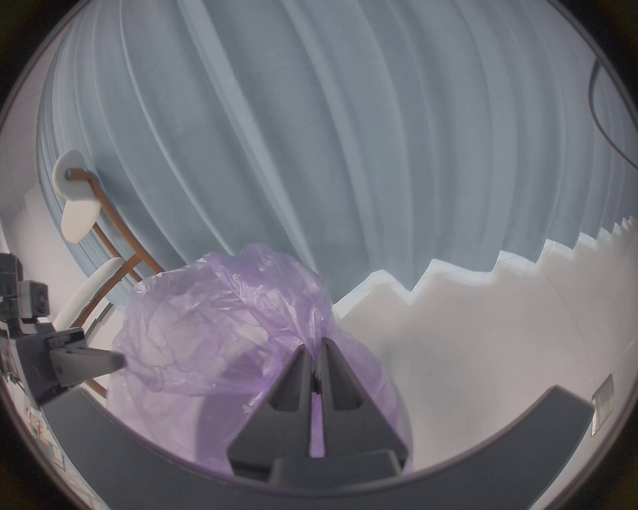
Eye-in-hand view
(1) I'm wondering how far the spot at pixel (x=187, y=134) is from the spot at pixel (x=463, y=200). I need it in cm.
Solution: about 58.2cm
(2) What is the distance between the spot at pixel (x=312, y=186) and the spot at pixel (x=412, y=217), measured point to point in cm?
Solution: about 19.8cm
(3) depth check: the spot at pixel (x=443, y=379) vs the spot at pixel (x=463, y=200), which is farther
Solution: the spot at pixel (x=463, y=200)
(4) I'd like the distance from the camera to the spot at pixel (x=351, y=197). I need it in cm.
Solution: about 36.1cm
(5) Not the pixel distance, the real one: how far is the spot at pixel (x=443, y=379) from the spot at pixel (x=351, y=197) in cm?
Solution: about 42.3cm
(6) At what distance from the camera does the spot at pixel (x=187, y=134) appear in cm?
Solution: about 24.6cm
(7) Find the distance between the spot at pixel (x=312, y=186) and the camera. I need it in cm.
Solution: about 30.9cm
(8) How far off is the spot at pixel (x=324, y=206) from whoever took this picture in cm?
Solution: about 33.7cm
